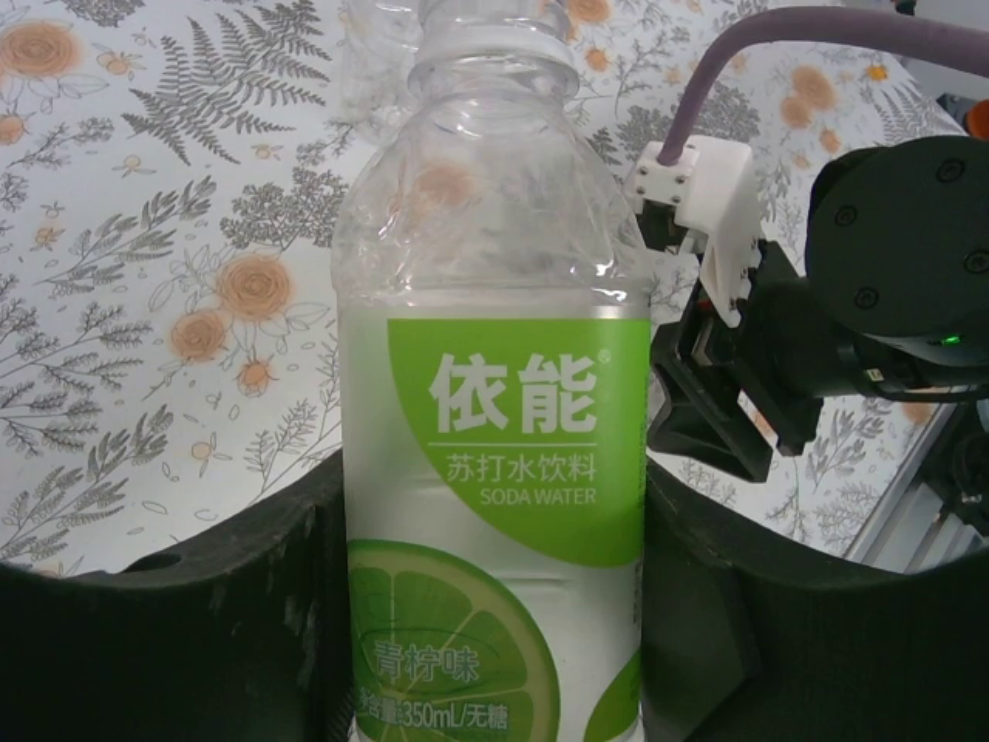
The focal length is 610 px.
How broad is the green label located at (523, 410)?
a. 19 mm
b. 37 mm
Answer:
b
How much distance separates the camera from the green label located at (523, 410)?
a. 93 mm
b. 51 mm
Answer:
a
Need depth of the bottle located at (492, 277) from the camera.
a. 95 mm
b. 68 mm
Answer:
a
